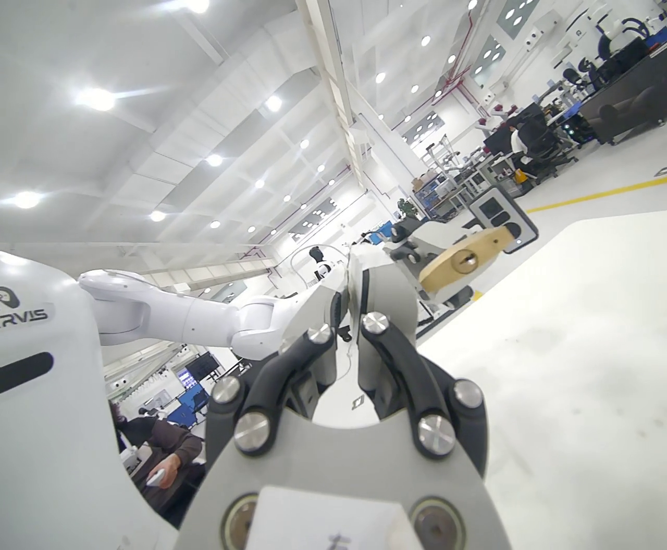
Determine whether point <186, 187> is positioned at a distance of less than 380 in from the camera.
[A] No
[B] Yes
[B]
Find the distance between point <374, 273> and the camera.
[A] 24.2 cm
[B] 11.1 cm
[B]
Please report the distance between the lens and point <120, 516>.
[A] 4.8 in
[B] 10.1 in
[B]
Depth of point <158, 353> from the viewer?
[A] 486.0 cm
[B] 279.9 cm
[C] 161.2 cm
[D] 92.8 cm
[A]
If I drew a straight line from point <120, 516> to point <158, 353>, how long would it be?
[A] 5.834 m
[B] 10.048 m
[A]
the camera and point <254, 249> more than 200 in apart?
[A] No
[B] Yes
[B]
